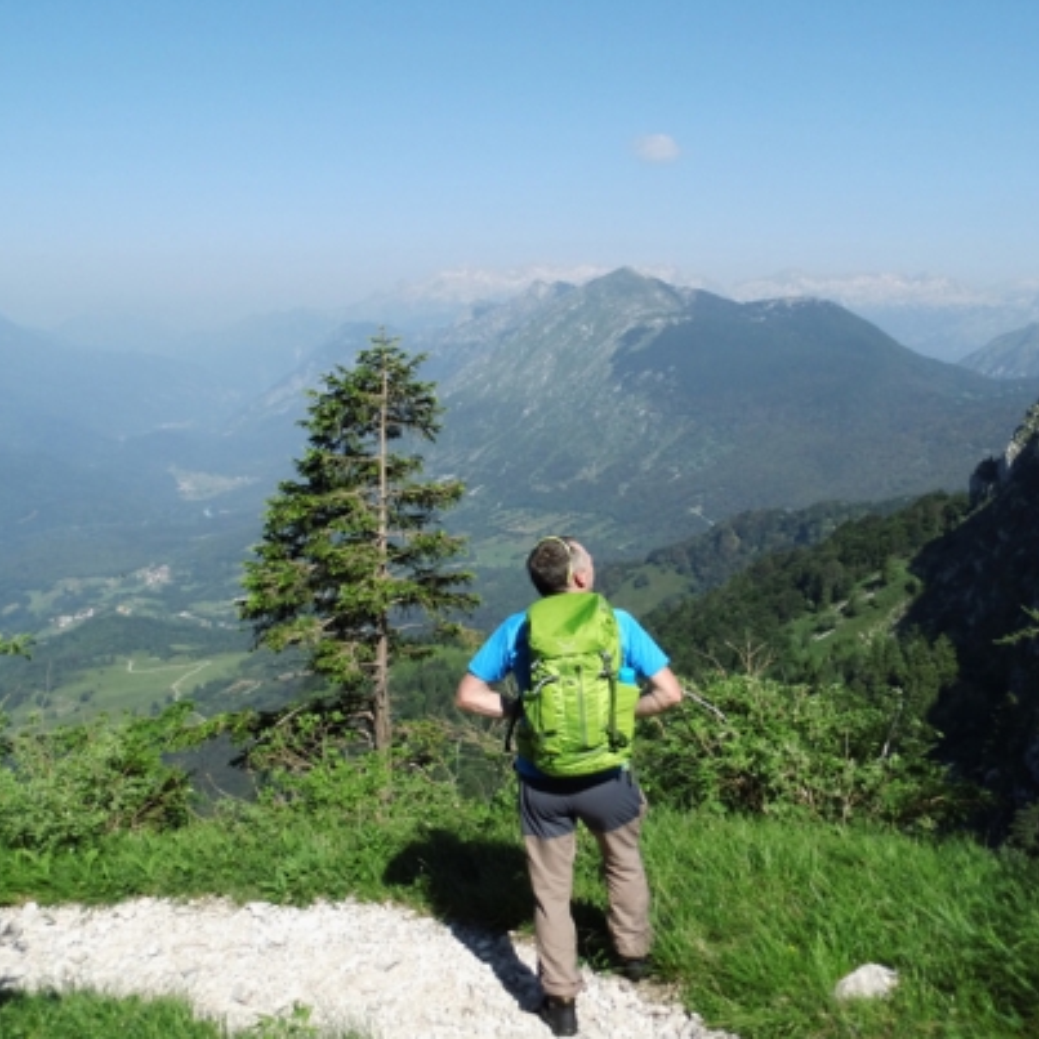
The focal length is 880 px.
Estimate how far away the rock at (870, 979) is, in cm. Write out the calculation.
Endpoints: (835, 984), (899, 981)
Real size ≈ 30.9 cm
Size in the image = √((899 − 835)² + (984 − 981)²) = 64 px
Distance = focal length × real size ÷ size in the image = 880 × 30.9 ÷ 64 = 424.9 cm
